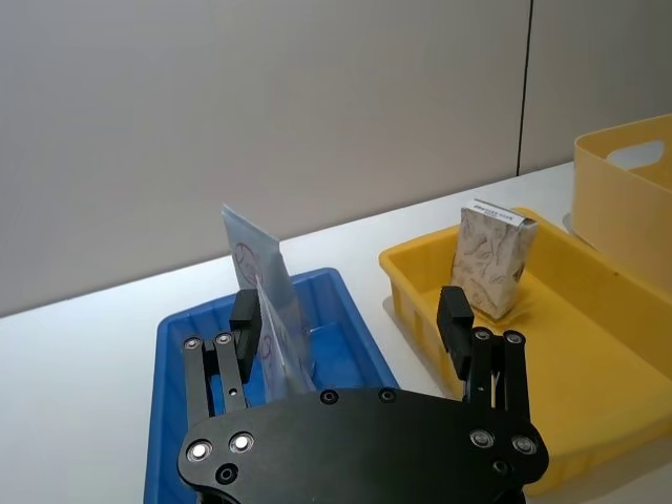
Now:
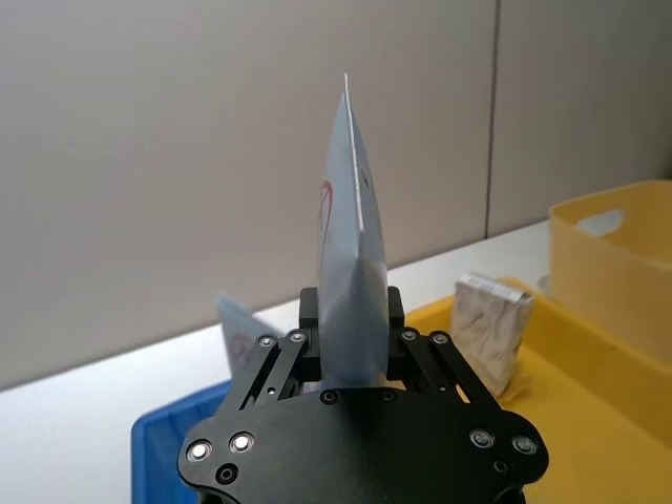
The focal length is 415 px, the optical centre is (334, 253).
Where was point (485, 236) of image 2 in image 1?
[516, 173]
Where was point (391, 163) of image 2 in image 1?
[414, 92]
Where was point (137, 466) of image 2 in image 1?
[160, 354]
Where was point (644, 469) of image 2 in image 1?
[629, 390]
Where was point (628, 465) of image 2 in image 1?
[614, 386]
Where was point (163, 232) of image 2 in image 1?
[189, 158]
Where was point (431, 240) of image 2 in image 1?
[456, 176]
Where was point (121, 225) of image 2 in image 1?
[150, 150]
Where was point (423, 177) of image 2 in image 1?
[449, 109]
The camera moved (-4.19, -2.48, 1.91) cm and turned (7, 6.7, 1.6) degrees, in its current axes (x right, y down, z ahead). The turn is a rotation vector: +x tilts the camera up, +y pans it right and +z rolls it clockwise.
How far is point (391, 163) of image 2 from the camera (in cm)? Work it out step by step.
Same point in image 1: (414, 92)
Lens distortion: small
Corrected for the turn = (414, 92) rotated by (-7, -6.7, -1.6) degrees = (359, 148)
Shift in x = 359 − 391 = -32 px
Pixels from centre = 359 − 334 = 25 px
Depth = (focal length × move right − pixels from centre × move ahead) ÷ shift = (415 × (-4.19) − 25 × 1.91) ÷ (-32) = (-1738.85 − 47.75) ÷ (-32) = -1786.6 ÷ (-32) = 55.8 cm
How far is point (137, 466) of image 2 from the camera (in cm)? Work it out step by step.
Same point in image 1: (160, 354)
Lens distortion: small
Corrected for the turn = (160, 354) rotated by (-7, -6.7, -1.6) degrees = (95, 424)
Shift in x = 95 − 137 = -42 px
Pixels from centre = 95 − 334 = -239 px
Depth = (focal length × move right − pixels from centre × move ahead) ÷ shift = (415 × (-4.19) − (-239) × 1.91) ÷ (-42) = (-1738.85 − (-456.49)) ÷ (-42) = -1282.36 ÷ (-42) = 30.5 cm
